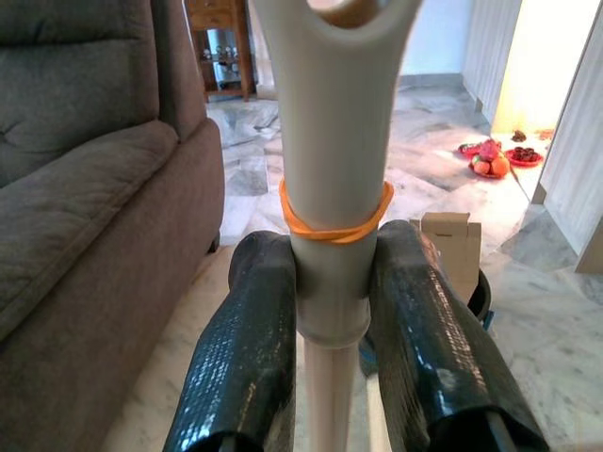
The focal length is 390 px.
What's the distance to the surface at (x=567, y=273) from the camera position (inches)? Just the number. 46.4
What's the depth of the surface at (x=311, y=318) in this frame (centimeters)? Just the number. 10.3
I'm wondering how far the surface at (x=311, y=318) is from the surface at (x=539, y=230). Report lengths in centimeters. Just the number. 151.1
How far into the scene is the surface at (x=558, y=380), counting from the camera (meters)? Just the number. 0.897
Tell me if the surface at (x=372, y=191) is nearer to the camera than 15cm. Yes.
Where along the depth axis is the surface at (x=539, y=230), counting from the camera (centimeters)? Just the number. 136.2
